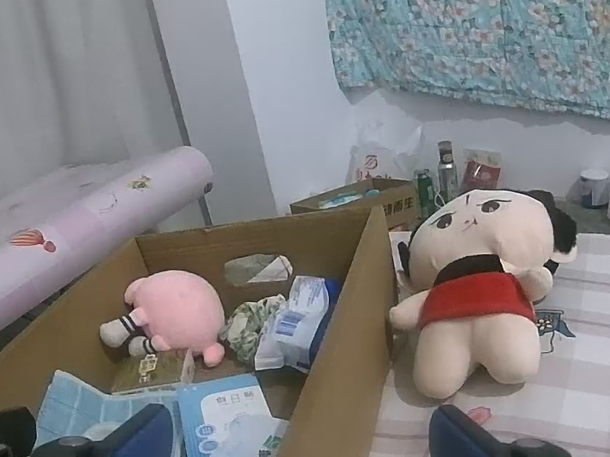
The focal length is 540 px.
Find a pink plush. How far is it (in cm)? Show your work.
Position in the image: (176, 310)
Opposite edges: (160, 351), (173, 270)
Apparent size = √((173 - 160)² + (351 - 270)²) = 82 px
Physical size ≈ 8.6 cm
Depth = focal length × physical size / apparent size = 540 × 8.6 / 82 = 56.6 cm
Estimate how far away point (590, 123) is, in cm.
157.9
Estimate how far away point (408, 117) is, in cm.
190.6
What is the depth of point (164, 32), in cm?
153.1
